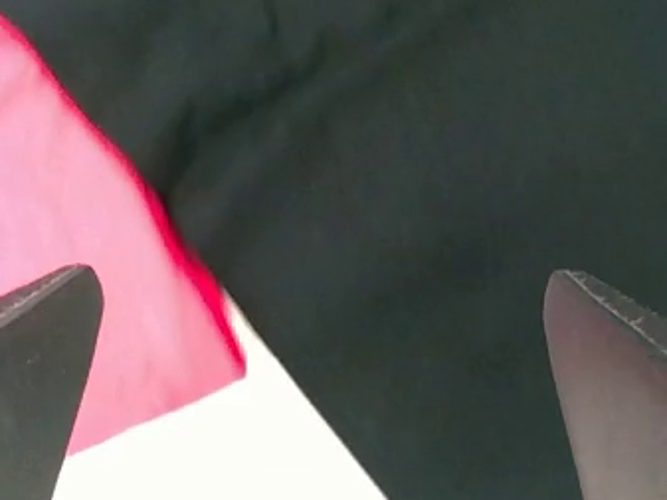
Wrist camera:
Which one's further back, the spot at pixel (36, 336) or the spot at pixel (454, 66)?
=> The spot at pixel (454, 66), by depth.
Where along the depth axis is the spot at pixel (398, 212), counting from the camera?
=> I'd estimate 34.4 centimeters.
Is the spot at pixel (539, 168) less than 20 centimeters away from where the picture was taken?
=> No
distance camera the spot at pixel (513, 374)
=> 34.1 centimeters, roughly.
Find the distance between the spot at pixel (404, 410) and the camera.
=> Around 34.9 centimeters.
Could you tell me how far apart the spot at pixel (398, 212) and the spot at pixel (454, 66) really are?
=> Roughly 7.0 centimeters in a straight line.
